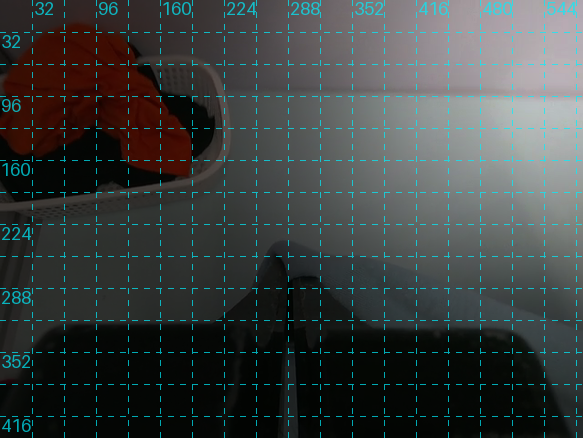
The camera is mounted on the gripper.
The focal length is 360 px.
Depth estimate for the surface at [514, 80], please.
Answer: 676 mm
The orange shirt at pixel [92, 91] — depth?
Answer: 493 mm
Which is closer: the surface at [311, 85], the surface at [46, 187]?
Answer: the surface at [46, 187]
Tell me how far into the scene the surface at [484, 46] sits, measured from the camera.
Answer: 599 mm
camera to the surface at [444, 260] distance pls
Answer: 552 mm
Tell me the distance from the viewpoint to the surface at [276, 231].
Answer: 548 mm
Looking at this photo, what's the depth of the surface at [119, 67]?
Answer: 513 mm
